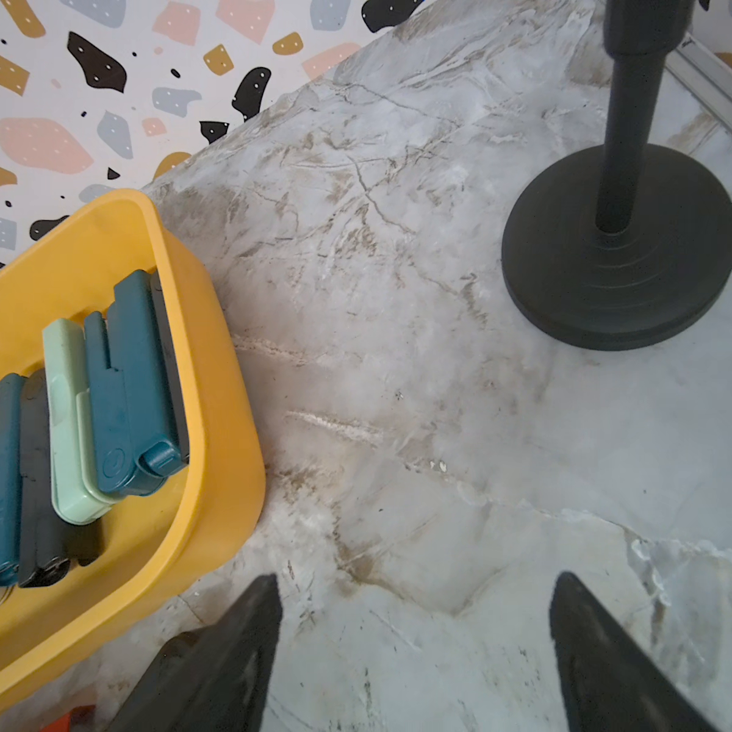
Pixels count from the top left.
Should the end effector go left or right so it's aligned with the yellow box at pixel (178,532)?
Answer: left
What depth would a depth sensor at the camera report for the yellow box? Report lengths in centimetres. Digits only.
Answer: 16.8
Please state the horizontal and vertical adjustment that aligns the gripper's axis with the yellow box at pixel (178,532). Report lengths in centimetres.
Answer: left 9.9 / down 4.5
